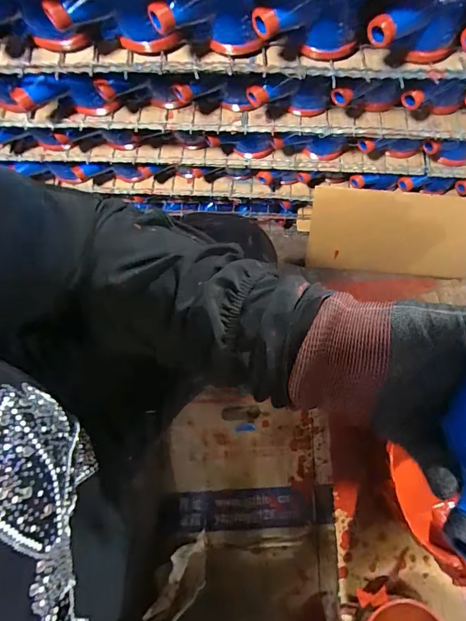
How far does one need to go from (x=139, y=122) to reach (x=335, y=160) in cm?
28.8

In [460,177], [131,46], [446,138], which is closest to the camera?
[131,46]

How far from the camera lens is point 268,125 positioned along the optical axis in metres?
0.468

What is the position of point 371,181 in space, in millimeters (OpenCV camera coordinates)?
(237, -221, 583)

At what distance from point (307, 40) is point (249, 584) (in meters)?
0.819

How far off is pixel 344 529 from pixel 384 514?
5.3 cm

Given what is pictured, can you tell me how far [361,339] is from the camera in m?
0.196

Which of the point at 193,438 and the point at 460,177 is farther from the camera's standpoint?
the point at 193,438

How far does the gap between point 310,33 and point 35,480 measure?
0.413 m

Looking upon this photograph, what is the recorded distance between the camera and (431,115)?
1.441ft

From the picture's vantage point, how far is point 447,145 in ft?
1.543

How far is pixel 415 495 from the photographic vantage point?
43.3 centimetres

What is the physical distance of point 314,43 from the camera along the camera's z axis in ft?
1.135

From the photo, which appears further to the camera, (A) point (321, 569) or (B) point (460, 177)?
(A) point (321, 569)

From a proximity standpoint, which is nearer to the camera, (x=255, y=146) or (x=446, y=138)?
(x=446, y=138)

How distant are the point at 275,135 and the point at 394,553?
1.799 feet

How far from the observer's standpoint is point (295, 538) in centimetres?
69.1

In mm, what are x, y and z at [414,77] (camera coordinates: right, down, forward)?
(194, -250, 345)

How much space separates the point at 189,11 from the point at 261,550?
781 millimetres

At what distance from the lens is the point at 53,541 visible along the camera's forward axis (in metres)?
0.230

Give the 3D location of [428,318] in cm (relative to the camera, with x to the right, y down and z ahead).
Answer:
(10.0, 0.3, 17.9)

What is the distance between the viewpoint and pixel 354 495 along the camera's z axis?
1.604 feet

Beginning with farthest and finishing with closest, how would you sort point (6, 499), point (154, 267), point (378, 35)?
point (378, 35), point (154, 267), point (6, 499)
